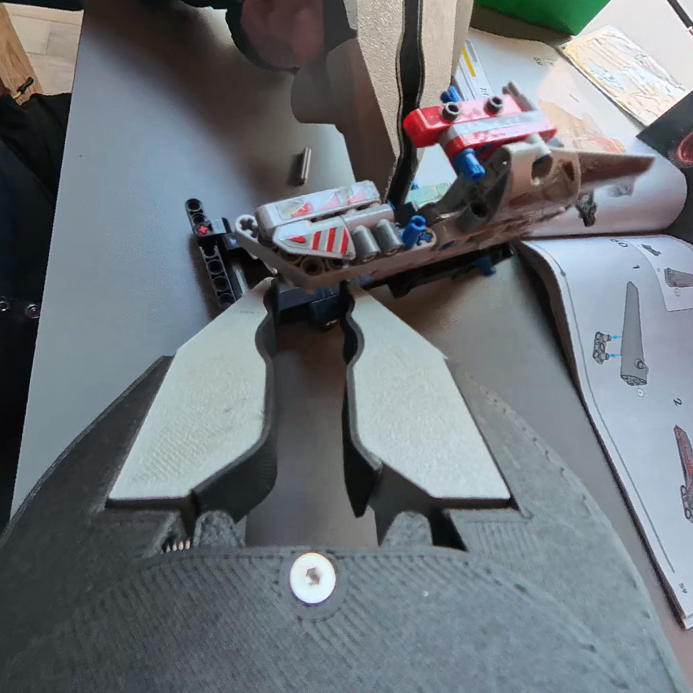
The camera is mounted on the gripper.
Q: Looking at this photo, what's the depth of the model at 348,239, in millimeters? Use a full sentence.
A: The camera is separated from the model at 348,239 by 113 mm.
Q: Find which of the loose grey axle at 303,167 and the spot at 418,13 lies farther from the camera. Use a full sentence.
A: Of the pair the loose grey axle at 303,167 and the spot at 418,13, the one farther out is the loose grey axle at 303,167.
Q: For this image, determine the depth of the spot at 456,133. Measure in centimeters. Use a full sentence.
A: The distance from the camera to the spot at 456,133 is 11 cm.
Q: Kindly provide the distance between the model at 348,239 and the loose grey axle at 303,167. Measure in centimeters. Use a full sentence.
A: From the model at 348,239 to the loose grey axle at 303,167 it is 11 cm.
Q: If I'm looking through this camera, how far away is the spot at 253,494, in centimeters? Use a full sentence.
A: The camera sees the spot at 253,494 at a depth of 7 cm.
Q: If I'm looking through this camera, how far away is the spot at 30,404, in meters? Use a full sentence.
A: The spot at 30,404 sits 0.13 m from the camera.
